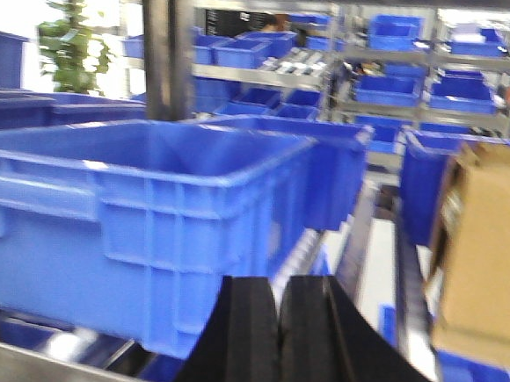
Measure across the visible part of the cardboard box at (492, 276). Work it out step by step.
True size ≈ 25.2 cm
Endpoints: (492, 144), (492, 363)
Apparent size = 363 - 144 = 219 px
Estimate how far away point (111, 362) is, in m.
0.440
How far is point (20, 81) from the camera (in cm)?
132.9
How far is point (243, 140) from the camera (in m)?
0.757
